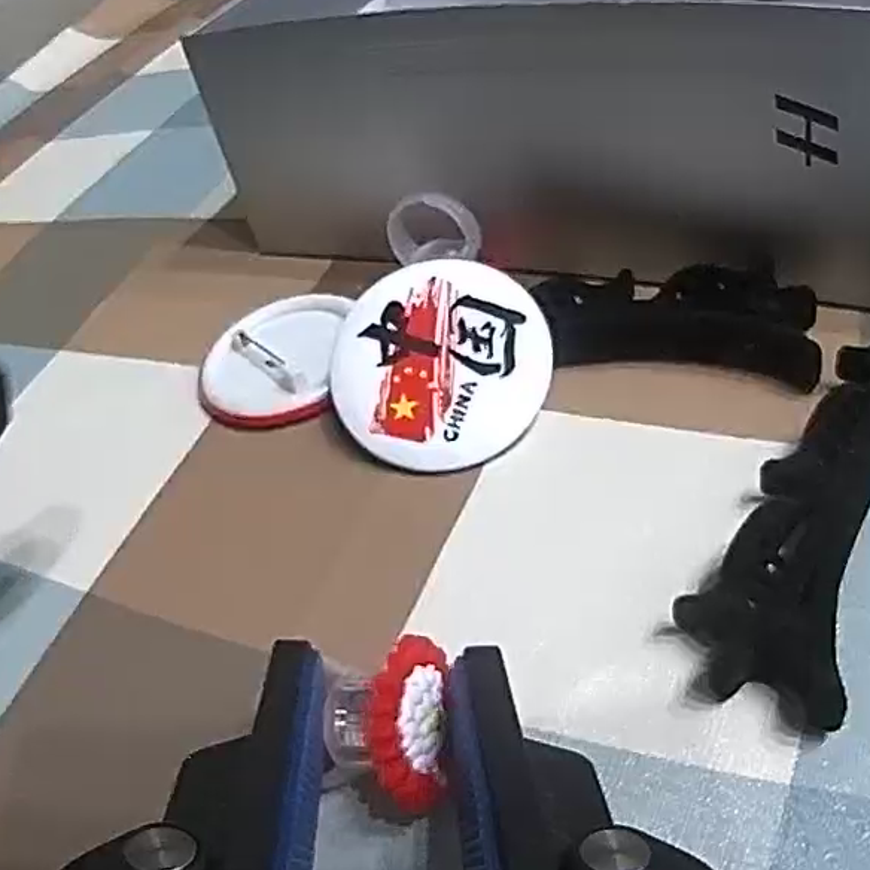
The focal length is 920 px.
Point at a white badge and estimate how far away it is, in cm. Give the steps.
Position in the image: (443, 364)
Edges: (409, 468), (477, 262)
Size in pixels = √((477 − 409)² + (468 − 262)²) = 217 px
Real size ≈ 4.3 cm
Depth = focal length × real size ÷ size in pixels = 920 × 4.3 ÷ 217 = 18.2 cm
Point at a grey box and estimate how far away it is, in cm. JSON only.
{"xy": [832, 128], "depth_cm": 14.8}
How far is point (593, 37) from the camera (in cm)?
15.9
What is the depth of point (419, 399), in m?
0.172
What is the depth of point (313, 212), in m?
0.226
